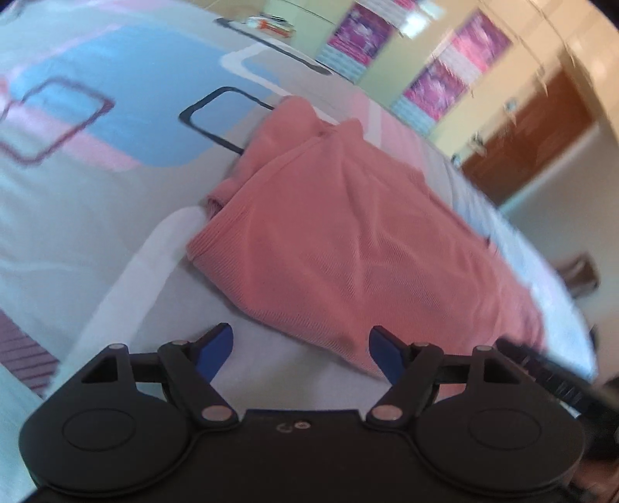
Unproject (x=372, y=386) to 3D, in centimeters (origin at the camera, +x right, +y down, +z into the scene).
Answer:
(4.5, 8.1, 17.2)

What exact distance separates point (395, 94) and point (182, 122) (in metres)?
2.39

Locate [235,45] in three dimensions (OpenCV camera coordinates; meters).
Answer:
(-0.107, -0.342, 0.347)

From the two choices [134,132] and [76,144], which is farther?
[134,132]

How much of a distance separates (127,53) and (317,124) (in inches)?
9.87

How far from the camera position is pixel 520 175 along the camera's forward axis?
2583 millimetres

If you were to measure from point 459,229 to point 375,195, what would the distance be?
167 millimetres

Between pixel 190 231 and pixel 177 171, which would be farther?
pixel 177 171

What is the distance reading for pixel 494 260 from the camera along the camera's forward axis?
0.37 m

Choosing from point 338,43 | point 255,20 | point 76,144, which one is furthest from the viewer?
point 338,43

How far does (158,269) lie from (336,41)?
246.1cm

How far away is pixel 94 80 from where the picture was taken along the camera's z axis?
0.18 m

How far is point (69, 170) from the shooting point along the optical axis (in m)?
0.14

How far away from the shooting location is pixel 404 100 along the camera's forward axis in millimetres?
2050

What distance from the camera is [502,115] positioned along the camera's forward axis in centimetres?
208.3

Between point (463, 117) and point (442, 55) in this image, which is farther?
point (463, 117)

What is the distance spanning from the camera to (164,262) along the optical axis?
14.8cm

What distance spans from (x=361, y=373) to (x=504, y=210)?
387.2cm

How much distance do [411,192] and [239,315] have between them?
261 mm

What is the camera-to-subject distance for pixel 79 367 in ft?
0.32

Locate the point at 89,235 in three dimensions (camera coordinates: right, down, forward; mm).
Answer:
(-123, -16, 132)

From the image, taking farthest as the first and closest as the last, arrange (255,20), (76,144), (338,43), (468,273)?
(338,43) > (255,20) > (468,273) > (76,144)

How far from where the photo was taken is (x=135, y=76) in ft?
0.70
